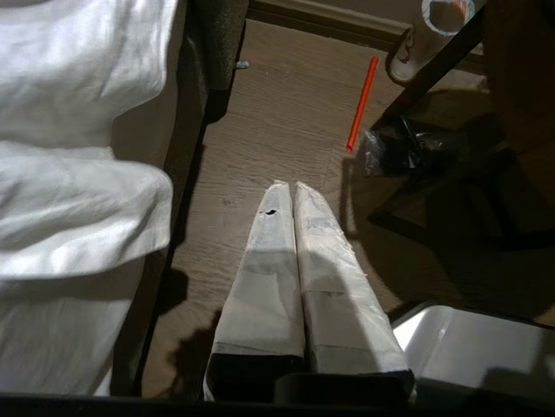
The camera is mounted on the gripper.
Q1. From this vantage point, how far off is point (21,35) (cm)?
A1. ~15.9 centimeters

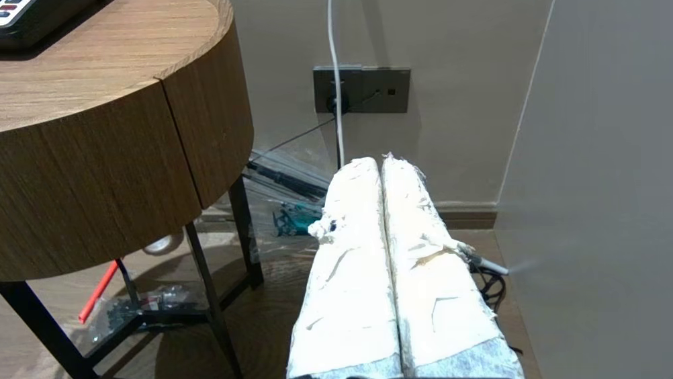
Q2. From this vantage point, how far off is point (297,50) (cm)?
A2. ~74.4 centimeters

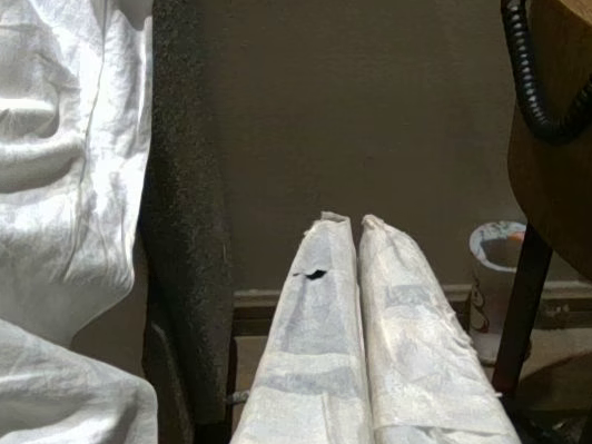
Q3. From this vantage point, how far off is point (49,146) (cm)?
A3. ~37.0 centimeters

